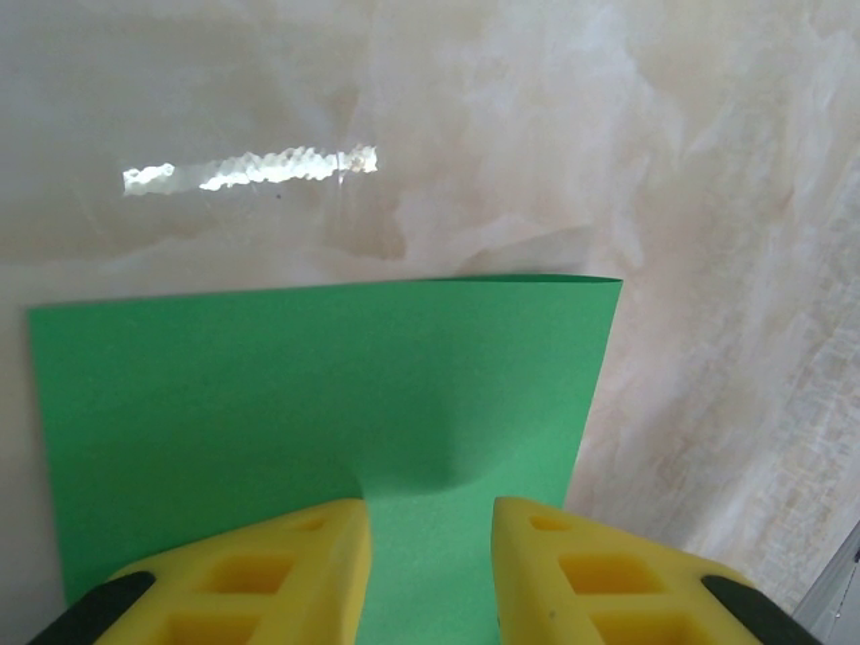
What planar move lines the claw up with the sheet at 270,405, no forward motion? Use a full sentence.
To line the gripper up with the sheet at 270,405, it should move 0.9 inches to the left and 1.2 inches up.

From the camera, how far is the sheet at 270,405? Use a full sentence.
The photo places the sheet at 270,405 at a depth of 2.9 inches.

